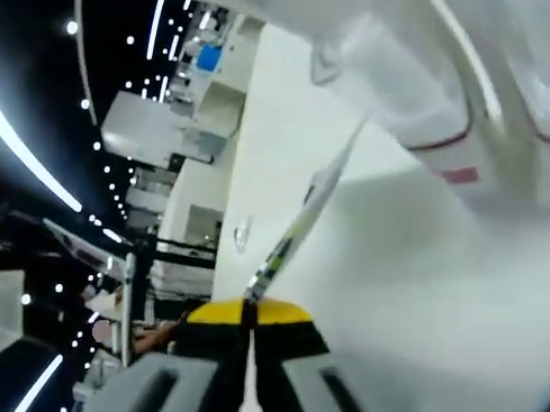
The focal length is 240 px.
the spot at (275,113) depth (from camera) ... 402 millimetres.
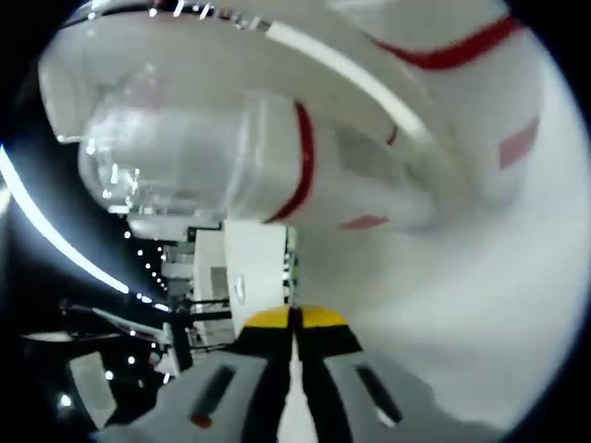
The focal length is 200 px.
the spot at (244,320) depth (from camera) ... 357 millimetres.
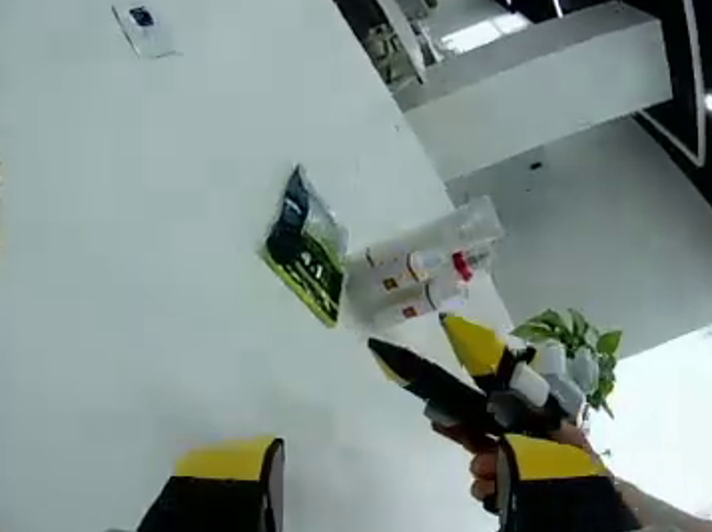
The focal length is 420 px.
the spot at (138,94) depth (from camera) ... 273 millimetres.
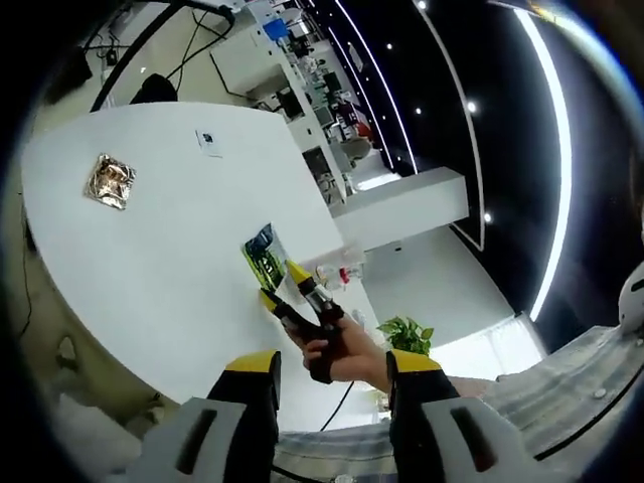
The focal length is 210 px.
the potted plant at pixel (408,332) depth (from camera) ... 1022 millimetres.
